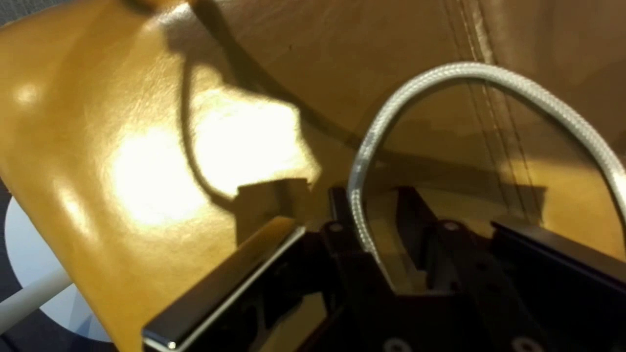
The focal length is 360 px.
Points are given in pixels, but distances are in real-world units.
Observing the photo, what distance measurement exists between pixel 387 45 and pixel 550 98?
2.67 inches

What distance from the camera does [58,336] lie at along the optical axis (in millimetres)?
1243

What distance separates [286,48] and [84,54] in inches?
3.63

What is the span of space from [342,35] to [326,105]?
29 mm

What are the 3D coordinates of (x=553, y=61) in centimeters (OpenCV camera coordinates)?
(9.5, -4.5, 14.1)

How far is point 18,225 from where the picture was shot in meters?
1.116

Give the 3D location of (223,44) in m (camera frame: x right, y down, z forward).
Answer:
(-0.039, -0.058, 0.157)

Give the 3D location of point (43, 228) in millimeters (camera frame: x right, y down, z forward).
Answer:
(-131, 26, 175)

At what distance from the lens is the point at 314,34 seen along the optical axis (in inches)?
5.97

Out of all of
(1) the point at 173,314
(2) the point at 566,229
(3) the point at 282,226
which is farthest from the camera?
(2) the point at 566,229

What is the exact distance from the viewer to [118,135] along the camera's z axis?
0.169 metres

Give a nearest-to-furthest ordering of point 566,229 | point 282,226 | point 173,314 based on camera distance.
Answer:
1. point 173,314
2. point 282,226
3. point 566,229

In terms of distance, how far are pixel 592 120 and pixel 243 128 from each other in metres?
0.145

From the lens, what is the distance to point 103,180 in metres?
0.174

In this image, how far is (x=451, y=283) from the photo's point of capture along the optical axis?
10.2cm

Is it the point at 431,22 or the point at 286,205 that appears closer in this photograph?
the point at 431,22

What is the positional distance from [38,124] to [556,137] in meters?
0.229

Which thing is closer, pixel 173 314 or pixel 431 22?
pixel 173 314

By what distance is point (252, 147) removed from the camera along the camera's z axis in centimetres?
16.5

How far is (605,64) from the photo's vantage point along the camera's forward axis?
0.455 feet

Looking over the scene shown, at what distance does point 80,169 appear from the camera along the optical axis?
172mm

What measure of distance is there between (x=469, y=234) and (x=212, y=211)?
11.5cm

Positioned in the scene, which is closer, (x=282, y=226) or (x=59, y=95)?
(x=282, y=226)
